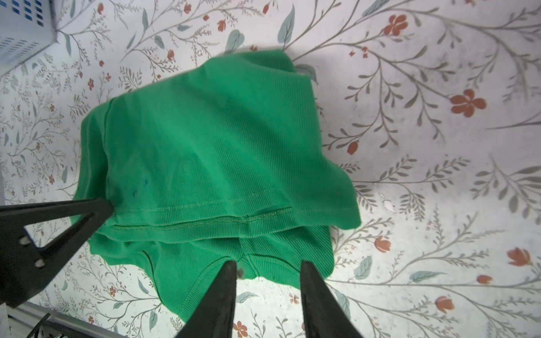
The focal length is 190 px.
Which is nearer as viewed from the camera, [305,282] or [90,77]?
[305,282]

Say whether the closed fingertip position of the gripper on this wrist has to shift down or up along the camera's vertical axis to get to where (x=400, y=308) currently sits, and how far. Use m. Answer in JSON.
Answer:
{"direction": "down", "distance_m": 0.062}

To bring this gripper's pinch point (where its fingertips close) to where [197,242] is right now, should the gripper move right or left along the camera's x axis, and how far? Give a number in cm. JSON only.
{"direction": "left", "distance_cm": 6.9}

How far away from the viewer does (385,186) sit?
0.512ft

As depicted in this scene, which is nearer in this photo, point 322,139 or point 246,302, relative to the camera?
point 322,139

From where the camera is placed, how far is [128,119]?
0.223 meters

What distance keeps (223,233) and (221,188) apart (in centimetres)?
3.9

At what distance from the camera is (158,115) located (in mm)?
198

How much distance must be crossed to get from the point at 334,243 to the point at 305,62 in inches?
6.26

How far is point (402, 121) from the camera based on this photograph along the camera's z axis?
149 mm

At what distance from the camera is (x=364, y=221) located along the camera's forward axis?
163mm

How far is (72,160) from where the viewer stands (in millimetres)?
330

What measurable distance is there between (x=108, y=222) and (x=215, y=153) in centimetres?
17.3

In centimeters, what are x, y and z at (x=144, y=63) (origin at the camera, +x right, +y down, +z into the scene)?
(-16.7, -12.7, 25.3)

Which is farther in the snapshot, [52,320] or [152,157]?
[52,320]

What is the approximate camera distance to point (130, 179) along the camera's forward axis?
212 millimetres

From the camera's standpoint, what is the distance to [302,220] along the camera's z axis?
0.461 feet

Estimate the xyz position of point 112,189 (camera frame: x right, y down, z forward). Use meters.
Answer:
(-0.187, 0.028, 0.225)

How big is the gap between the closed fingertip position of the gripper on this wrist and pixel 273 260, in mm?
72

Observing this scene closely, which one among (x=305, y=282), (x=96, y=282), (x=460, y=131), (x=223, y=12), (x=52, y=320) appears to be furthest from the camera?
(x=52, y=320)

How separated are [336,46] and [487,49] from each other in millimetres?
100

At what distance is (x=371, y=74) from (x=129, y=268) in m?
0.391

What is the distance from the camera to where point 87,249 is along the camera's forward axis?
32.6 centimetres

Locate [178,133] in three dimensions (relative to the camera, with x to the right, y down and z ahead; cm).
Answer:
(-8.8, -2.8, 18.4)

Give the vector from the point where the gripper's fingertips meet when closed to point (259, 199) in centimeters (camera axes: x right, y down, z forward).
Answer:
(-0.7, -2.4, 5.9)

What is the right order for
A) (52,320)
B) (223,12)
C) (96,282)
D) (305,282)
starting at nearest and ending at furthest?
(305,282), (223,12), (96,282), (52,320)

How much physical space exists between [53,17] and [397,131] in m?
0.559
